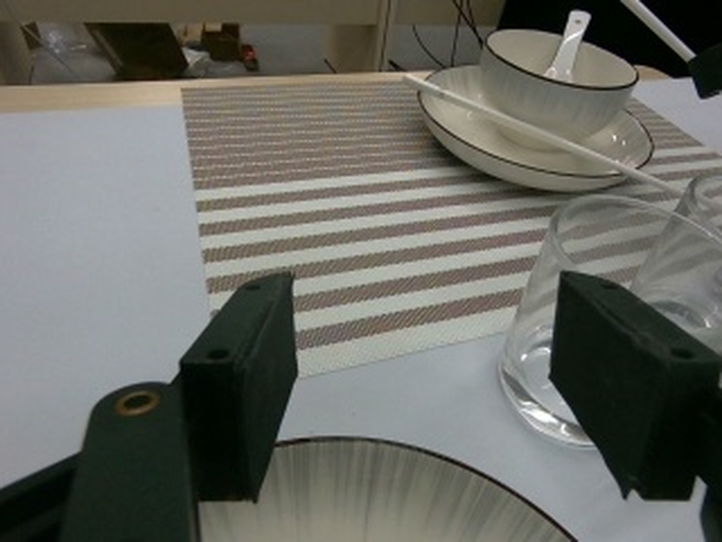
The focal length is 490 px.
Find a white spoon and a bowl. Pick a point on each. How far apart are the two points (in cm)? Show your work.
White spoon: at (574, 28), depth ≈ 39.9 cm
Bowl: at (569, 107), depth ≈ 32.8 cm
Gap across the image ≈ 9.5 cm
Depth gap = 39.9 - 32.8 = 7.1 cm
Distance = √(gap across the image² + depth gap²) = √(9.5² + 7.1²) = 11.9 cm
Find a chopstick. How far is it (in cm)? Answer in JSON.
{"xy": [504, 118], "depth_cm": 34.1}
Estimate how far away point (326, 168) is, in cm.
34.1
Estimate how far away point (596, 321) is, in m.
0.088
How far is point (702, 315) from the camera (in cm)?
18.6
